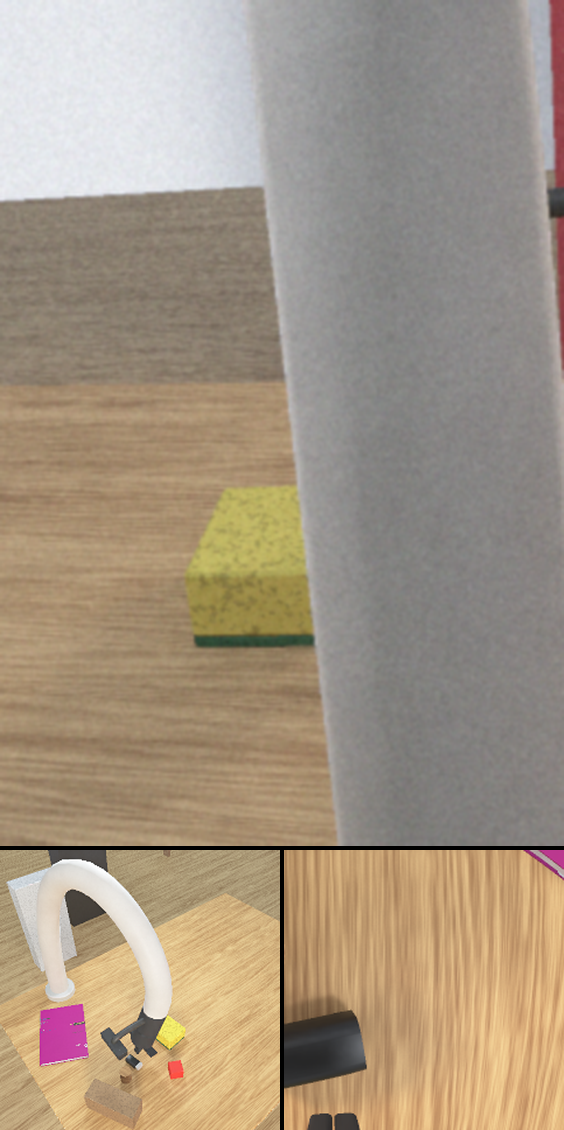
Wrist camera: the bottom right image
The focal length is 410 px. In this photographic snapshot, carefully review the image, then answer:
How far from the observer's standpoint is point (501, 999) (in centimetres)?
18.1

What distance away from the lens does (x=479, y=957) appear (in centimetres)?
17.2

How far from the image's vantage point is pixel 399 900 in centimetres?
15.4

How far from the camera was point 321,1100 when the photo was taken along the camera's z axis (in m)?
0.160
